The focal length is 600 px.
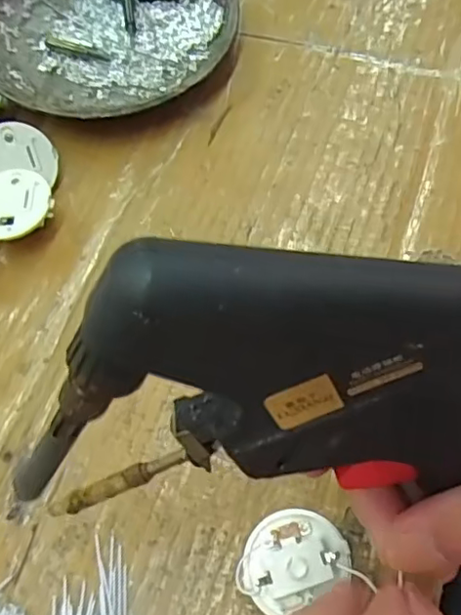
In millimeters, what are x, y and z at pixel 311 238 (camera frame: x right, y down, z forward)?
(38, -32, 279)

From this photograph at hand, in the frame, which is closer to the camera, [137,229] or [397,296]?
[397,296]

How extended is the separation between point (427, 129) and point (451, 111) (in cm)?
1.6

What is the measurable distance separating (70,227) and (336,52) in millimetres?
173

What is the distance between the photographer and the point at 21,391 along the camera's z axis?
0.860 feet

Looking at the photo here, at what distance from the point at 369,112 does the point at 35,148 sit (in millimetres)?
171

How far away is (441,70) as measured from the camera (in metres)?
0.314

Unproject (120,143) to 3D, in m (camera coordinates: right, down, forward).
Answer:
(-0.058, -0.087, 0.317)

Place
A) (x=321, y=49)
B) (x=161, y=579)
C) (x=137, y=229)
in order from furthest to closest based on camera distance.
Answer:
(x=321, y=49) > (x=137, y=229) > (x=161, y=579)

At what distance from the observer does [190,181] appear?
0.990ft

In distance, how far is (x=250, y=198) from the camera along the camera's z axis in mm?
291

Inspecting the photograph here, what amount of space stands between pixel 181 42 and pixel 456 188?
17.4 cm

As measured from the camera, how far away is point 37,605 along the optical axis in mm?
225

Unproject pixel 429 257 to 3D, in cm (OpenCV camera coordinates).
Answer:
(9.0, -2.3, 27.0)

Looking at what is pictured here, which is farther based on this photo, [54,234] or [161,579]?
[54,234]

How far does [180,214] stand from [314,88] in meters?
0.102

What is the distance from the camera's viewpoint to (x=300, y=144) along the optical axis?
304mm

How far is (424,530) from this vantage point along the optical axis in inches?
6.94

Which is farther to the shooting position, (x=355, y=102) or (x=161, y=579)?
(x=355, y=102)

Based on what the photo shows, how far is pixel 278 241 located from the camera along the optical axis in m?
0.281

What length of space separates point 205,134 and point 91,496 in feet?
0.658

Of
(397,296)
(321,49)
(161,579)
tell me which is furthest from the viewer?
(321,49)

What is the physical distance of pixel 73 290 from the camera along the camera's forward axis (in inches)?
11.07
